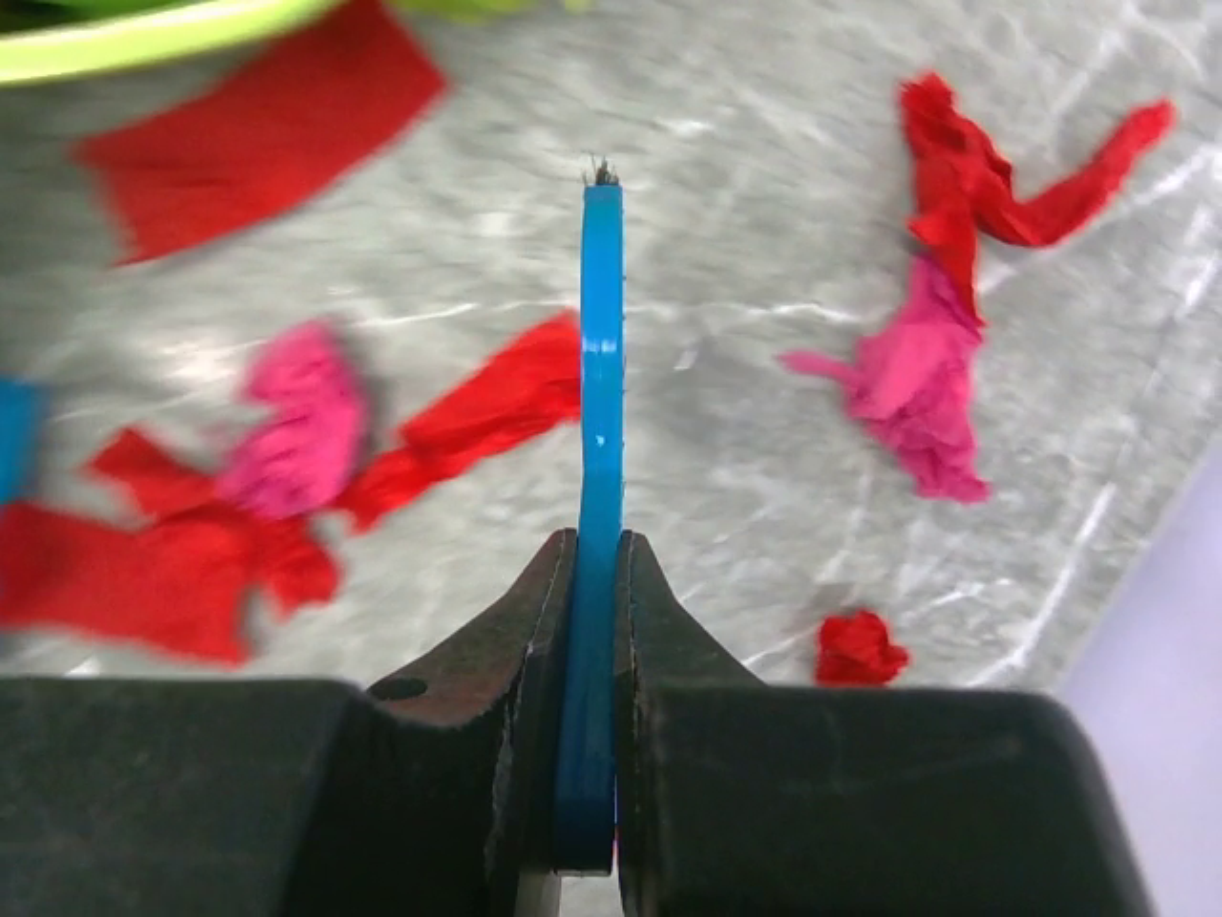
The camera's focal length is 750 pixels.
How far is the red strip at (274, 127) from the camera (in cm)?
24.5
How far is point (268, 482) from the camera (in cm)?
26.4
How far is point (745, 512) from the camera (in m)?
0.322
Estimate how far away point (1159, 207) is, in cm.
31.6
